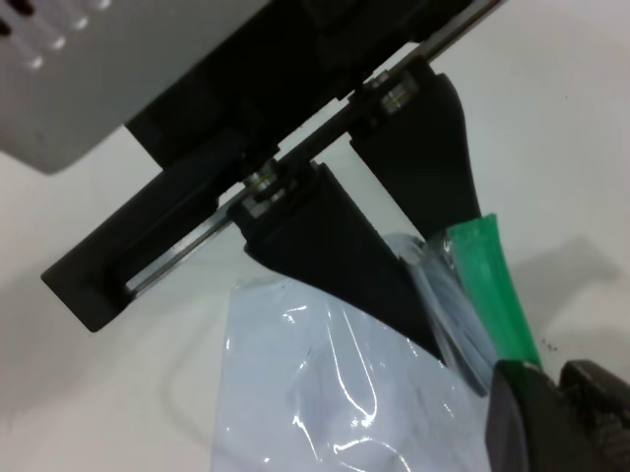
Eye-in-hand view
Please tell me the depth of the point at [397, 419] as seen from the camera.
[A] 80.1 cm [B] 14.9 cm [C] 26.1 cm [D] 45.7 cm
C
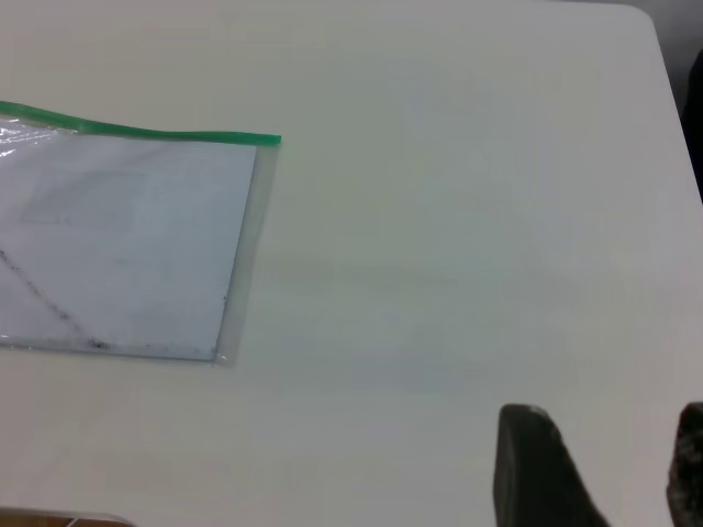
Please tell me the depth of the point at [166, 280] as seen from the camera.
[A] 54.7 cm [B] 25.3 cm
A
